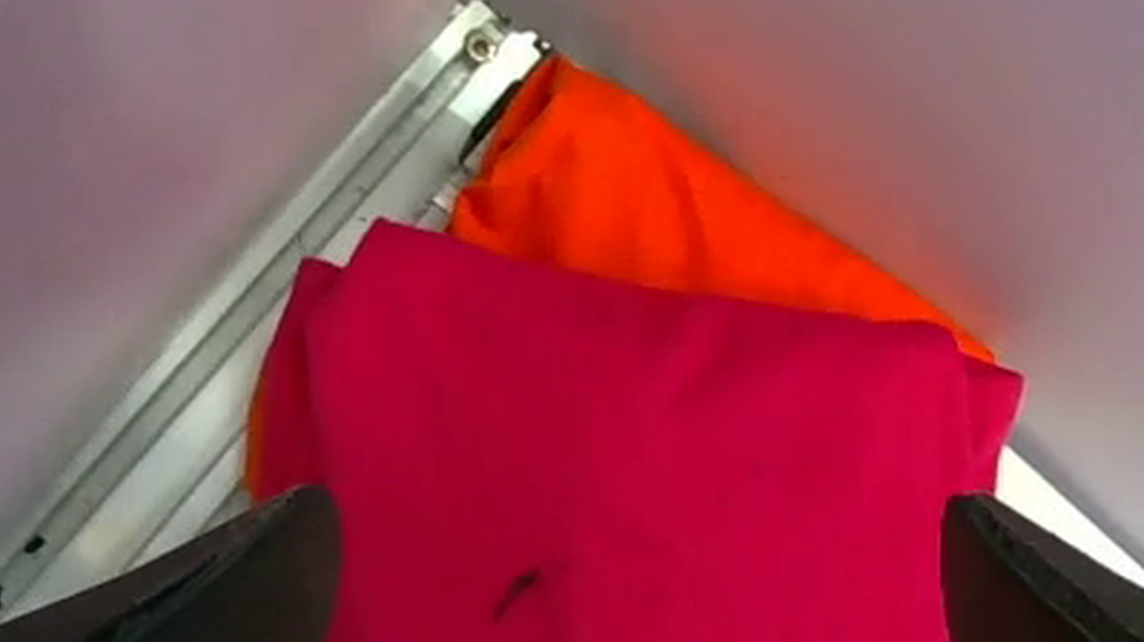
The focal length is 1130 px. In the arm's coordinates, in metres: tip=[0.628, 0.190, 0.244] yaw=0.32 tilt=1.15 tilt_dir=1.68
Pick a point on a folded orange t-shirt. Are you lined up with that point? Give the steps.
Folded orange t-shirt: pixel (632, 199)
Going straight down, the gripper lands at: (402, 566)
Gap right in the image ≈ 0.067 m
Gap up in the image ≈ 0.118 m
Image right, in the arm's axes = (cos(yaw), sin(yaw)) = (cos(0.32), sin(0.32)) = (0.949, 0.315)
Image up, in the arm's axes = (-sin(yaw), cos(yaw)) = (-0.315, 0.949)
Move = gap right × image right + gap up × image up = 0.067 × (0.949, 0.315) + 0.118 × (-0.315, 0.949) = (0.026, 0.133) m
New position = tip + move = (0.628, 0.190) + (0.026, 0.133) = (0.654, 0.323) m
Distance to move = √(0.026² + 0.133²) = 0.136 m
Lined up (within 0.02 m)? 0.136 ≥ 0.02, so no
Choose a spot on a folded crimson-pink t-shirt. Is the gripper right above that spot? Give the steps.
Folded crimson-pink t-shirt: pixel (632, 629)
Going straight down, the gripper lands at: (402, 566)
Gap right in the image ≈ 0.065 m
Gap up in the image ≈ -0.015 m
Image right, in the arm's axes = (cos(yaw), sin(yaw)) = (cos(0.32), sin(0.32)) = (0.949, 0.315)
Image up, in the arm's axes = (-sin(yaw), cos(yaw)) = (-0.315, 0.949)
Move = gap right × image right + gap up × image up = 0.065 × (0.949, 0.315) + (-0.015) × (-0.315, 0.949) = (0.066, 0.006) m
New position = tip + move = (0.628, 0.190) + (0.066, 0.006) = (0.694, 0.196) m
Distance to move = √(0.066² + 0.006²) = 0.066 m
Lined up (within 0.02 m)? 0.066 ≥ 0.02, so no
